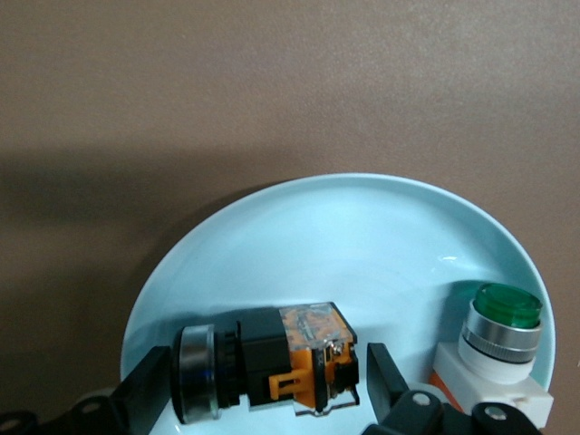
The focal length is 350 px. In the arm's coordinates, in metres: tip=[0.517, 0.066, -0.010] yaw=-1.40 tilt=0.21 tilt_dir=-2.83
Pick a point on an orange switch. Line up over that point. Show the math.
Orange switch: pixel (280, 363)
Going straight down, the gripper lands at: (270, 354)
Gap right in the picture ≈ 0.006 m
Gap up in the picture ≈ 0.022 m, after correcting for the viewing angle (in raw pixels, the point is below the landing spot)
Picture right, in the arm's axes = (cos(yaw), sin(yaw)) = (cos(-1.40), sin(-1.40)) = (0.170, -0.985)
Picture up, in the arm's axes = (-sin(yaw), cos(yaw)) = (0.985, 0.170)
Move = gap right × picture right + gap up × picture up = 0.006 × (0.170, -0.985) + 0.022 × (0.985, 0.170) = (0.023, -0.002) m
Target = tip + move = (0.517, 0.066) + (0.023, -0.002) = (0.540, 0.064) m
Distance to move = √(0.023² + (-0.002)²) = 0.023 m
Lined up before the move (within 0.02 m)? 0.023 ≥ 0.02, so no
